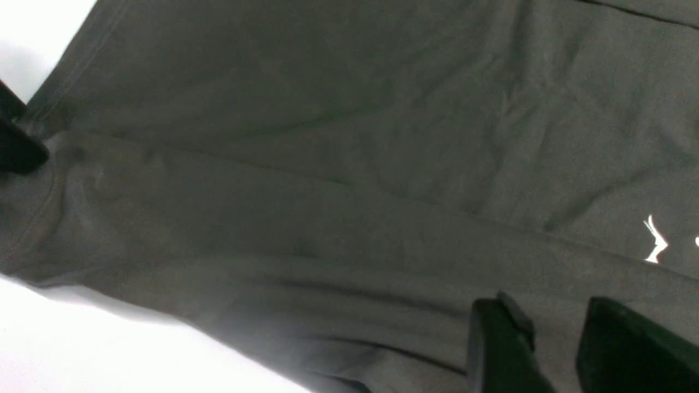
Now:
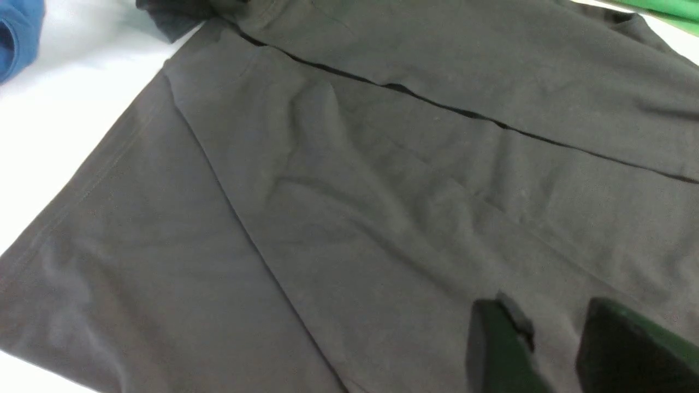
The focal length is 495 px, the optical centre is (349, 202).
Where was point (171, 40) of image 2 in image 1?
out of view
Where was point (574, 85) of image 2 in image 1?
out of view
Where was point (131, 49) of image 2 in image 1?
out of view
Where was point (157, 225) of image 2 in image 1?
[152, 107]
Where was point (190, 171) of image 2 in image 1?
[182, 47]
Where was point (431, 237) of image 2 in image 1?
[444, 109]
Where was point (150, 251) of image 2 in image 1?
[149, 135]
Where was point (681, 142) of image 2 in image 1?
out of view
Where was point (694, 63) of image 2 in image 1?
out of view
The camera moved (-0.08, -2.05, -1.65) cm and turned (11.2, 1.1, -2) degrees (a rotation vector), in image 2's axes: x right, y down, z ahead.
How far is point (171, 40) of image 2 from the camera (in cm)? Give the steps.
Match in image 1: out of view, so can't triangulate
Depth ~ 46.4 cm
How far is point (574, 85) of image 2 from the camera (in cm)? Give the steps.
Match in image 1: out of view, so can't triangulate
Depth ~ 42.8 cm
